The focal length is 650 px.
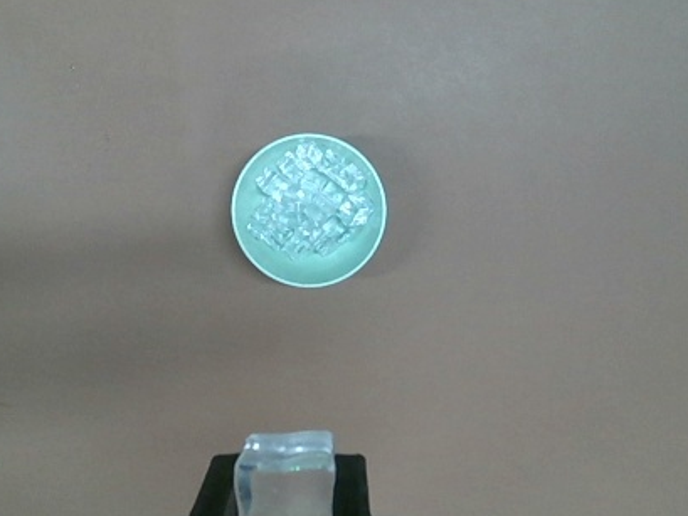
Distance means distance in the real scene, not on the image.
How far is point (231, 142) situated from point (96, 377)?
0.27 metres

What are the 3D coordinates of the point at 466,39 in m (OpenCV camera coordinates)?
(0.111, -0.198, 0.590)

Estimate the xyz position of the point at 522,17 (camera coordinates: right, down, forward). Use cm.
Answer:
(16.1, -21.7, 58.6)

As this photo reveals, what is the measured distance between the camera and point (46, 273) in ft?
2.05

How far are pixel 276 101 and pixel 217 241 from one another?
14.3 cm

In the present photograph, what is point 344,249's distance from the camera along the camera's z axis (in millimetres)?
593

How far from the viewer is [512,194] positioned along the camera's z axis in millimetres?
617

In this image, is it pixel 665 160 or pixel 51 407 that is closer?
pixel 665 160

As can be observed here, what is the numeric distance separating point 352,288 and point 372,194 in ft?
0.34

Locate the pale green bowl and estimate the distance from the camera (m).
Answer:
(243, 209), 0.574 m

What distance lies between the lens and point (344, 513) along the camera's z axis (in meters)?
0.13

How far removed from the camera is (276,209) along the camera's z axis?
1.927ft

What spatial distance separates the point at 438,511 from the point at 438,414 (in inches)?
4.31

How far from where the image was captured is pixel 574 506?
681mm

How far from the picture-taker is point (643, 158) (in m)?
0.61

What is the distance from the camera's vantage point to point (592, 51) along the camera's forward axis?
1.945ft

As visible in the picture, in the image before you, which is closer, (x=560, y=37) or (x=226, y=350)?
(x=560, y=37)
